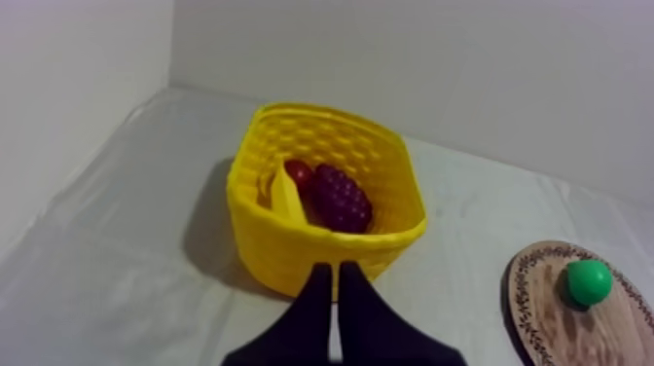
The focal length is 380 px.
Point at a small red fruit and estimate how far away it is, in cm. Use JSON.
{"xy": [301, 173], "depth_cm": 48.3}
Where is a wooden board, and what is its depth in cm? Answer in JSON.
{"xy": [600, 335], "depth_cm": 39.6}
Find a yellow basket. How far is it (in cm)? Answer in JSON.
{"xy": [314, 133], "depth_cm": 50.4}
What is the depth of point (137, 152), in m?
0.540
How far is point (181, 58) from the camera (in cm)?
72.1
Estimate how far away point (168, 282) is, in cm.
36.3
